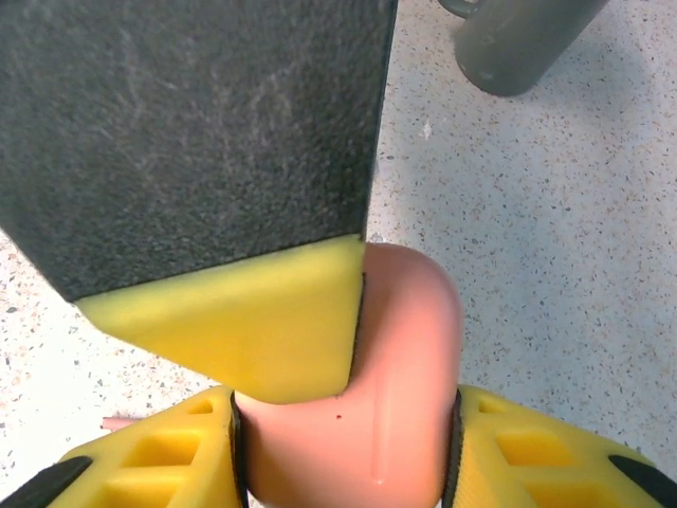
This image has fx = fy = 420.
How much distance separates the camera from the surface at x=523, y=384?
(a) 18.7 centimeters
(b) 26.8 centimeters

b

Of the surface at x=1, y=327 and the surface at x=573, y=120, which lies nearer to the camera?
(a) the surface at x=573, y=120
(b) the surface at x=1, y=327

b

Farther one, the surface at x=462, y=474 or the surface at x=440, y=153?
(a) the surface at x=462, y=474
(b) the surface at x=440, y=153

b

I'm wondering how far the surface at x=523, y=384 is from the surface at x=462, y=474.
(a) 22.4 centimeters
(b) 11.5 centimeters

a

